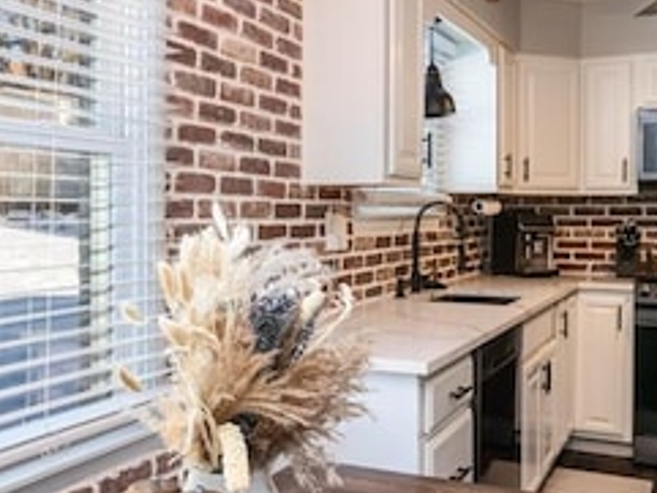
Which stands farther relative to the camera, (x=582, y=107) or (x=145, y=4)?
(x=582, y=107)

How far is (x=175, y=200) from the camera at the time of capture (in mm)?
2116

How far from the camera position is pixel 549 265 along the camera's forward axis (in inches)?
180

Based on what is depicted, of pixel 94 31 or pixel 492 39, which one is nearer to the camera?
pixel 94 31

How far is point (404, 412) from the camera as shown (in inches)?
86.8

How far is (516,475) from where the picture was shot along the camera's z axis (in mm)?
3030

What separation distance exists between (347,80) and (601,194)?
2481 millimetres

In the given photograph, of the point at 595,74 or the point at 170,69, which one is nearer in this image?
the point at 170,69

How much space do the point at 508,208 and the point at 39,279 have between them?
3.37 metres

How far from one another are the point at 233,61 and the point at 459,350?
108 cm

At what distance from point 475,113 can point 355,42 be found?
5.02ft

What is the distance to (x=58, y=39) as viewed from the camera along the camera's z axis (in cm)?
176

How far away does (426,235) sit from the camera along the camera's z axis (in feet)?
12.7

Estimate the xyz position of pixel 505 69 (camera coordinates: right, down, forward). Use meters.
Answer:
(0.93, -0.93, 4.08)

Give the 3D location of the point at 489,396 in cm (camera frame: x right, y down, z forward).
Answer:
(55, 50, 272)

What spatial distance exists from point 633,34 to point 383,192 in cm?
199

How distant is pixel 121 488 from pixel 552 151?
3.20 meters

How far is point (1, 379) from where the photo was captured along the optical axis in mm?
1680

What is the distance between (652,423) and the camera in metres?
3.98

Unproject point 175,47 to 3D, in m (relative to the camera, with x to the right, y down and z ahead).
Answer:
(-0.40, -0.53, 2.09)

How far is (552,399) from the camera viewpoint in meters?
3.68

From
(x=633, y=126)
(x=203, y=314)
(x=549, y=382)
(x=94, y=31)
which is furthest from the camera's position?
(x=633, y=126)

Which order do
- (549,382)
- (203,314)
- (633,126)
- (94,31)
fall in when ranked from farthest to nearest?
1. (633,126)
2. (549,382)
3. (94,31)
4. (203,314)
